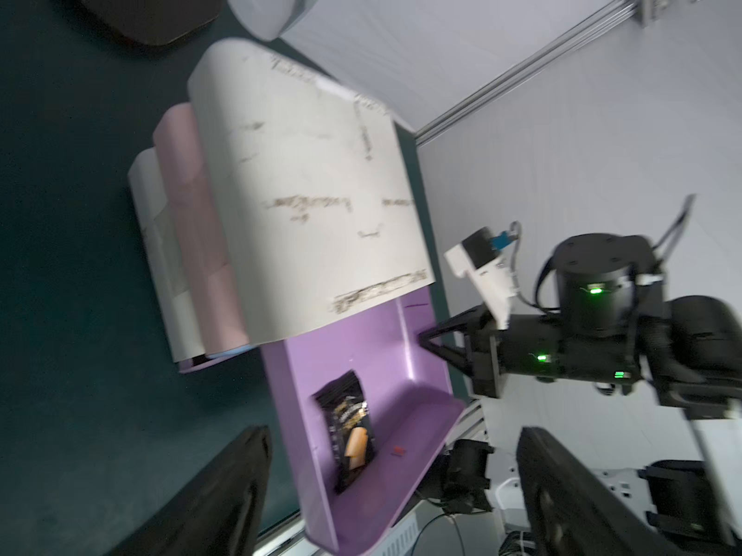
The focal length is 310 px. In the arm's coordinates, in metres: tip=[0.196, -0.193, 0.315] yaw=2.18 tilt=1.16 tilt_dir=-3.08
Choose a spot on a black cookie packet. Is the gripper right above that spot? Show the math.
Black cookie packet: pixel (340, 398)
Spot straight below the gripper: (128, 431)
Offset right in the picture ≈ 0.110 m
Offset up in the picture ≈ 0.025 m
Picture right, in the arm's axes = (cos(yaw), sin(yaw)) = (cos(2.18), sin(2.18)) = (-0.572, 0.820)
Picture up, in the arm's axes = (-sin(yaw), cos(yaw)) = (-0.820, -0.572)
Move = offset right × picture right + offset up × picture up = 0.110 × (-0.572, 0.820) + 0.025 × (-0.820, -0.572) = (-0.083, 0.076) m
New position = tip + move = (0.196, -0.193) + (-0.083, 0.076) = (0.113, -0.117) m
Distance to move = √((-0.083)² + 0.076²) = 0.113 m
Lined up (within 0.02 m)? 0.113 ≥ 0.02, so no
